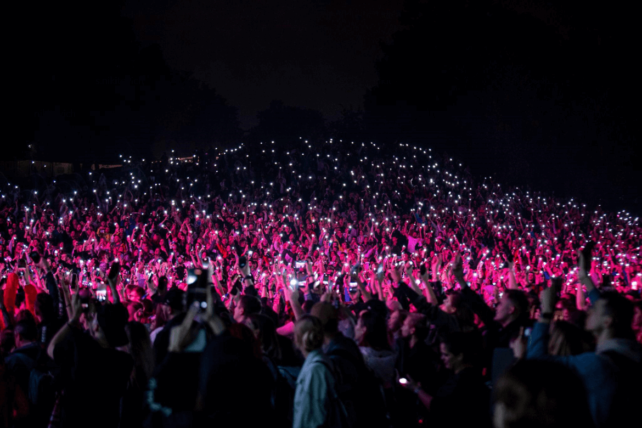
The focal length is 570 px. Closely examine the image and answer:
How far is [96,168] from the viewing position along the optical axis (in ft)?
117

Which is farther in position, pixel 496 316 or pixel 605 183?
pixel 605 183

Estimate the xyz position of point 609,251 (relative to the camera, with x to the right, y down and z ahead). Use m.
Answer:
(8.53, 1.11, 16.97)

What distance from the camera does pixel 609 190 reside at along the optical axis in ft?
105

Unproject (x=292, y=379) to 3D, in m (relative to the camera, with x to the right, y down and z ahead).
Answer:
(-0.22, 1.30, 4.49)

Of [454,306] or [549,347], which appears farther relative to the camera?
[454,306]

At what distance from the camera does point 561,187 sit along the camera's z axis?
106ft

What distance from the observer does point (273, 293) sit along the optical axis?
11.5 meters

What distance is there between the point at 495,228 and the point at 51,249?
42.8 feet

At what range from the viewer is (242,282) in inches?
466

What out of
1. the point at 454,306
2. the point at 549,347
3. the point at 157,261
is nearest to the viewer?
the point at 549,347

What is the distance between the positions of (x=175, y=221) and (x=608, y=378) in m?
14.6

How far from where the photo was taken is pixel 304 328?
12.3 ft

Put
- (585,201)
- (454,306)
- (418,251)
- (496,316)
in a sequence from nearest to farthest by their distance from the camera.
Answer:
(496,316) < (454,306) < (418,251) < (585,201)

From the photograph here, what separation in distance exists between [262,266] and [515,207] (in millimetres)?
12797

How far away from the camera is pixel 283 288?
7.29 meters

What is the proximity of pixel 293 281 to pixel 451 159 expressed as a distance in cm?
2089

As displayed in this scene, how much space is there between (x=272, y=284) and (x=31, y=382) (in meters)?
7.56

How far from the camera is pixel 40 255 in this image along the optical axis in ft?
22.1

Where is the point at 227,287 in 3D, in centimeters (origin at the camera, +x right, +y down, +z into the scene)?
(-189, 148, 1159)

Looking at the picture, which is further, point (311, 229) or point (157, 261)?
point (311, 229)

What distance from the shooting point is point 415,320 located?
16.2ft

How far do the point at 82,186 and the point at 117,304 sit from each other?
1692cm
